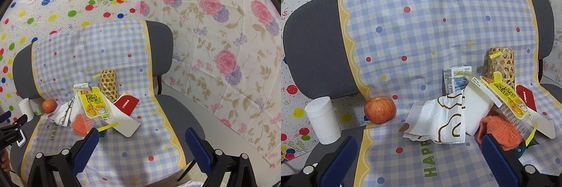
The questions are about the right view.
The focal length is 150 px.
I'm wondering whether the red apple near <380, 110> is less wide than 200 mm.
(A) No
(B) Yes
B

Guess how far the white paper roll near <323, 120> is from the lens.
(A) 2618 mm
(B) 636 mm
(C) 314 mm
(D) 1291 mm
C

How much is the distance from the white paper roll near <323, 120> to the red apple near <380, 110>?
(A) 267 mm
(B) 146 mm
B

